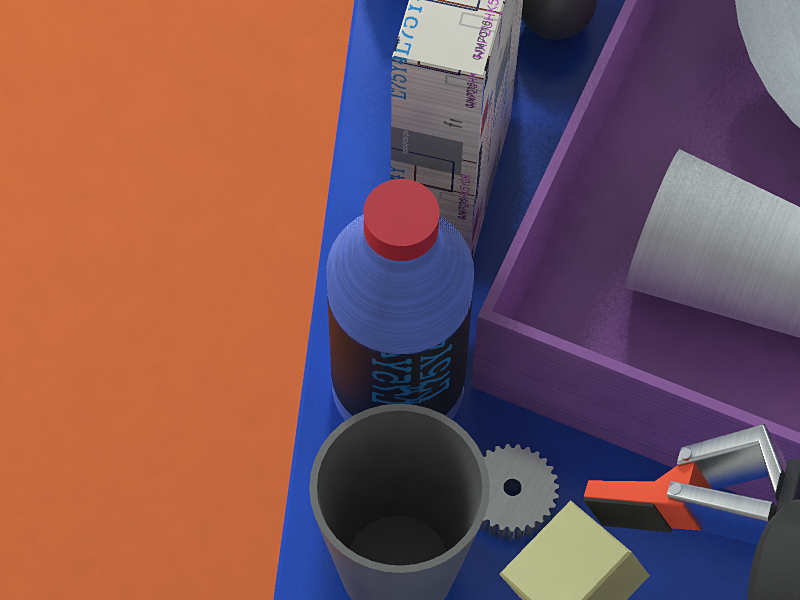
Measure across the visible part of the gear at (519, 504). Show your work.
Actual size ≈ 4.0 cm
Edges: (517, 538), (523, 450)
Apparent size = √((523 - 517)² + (538 - 450)²) = 88 px
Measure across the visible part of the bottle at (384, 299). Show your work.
Actual size ≈ 5.9 cm
Edges: (328, 300), (471, 299)
Apparent size = √((471 - 328)² + (300 - 299)²) = 143 px
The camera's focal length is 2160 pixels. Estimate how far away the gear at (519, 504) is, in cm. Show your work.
Distance = focal length × actual size / apparent size = 2160 × 4.0 / 88 = 98.2 cm
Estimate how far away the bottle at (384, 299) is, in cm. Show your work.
Distance = focal length × actual size / apparent size = 2160 × 5.9 / 143 = 89.1 cm
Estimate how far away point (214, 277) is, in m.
1.981
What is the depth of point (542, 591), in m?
0.807
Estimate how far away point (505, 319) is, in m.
0.930
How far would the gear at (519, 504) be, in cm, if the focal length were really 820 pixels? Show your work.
Distance = focal length × actual size / apparent size = 820 × 4.0 / 88 = 37.3 cm
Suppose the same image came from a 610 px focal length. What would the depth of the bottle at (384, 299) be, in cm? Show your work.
Distance = focal length × actual size / apparent size = 610 × 5.9 / 143 = 25.2 cm
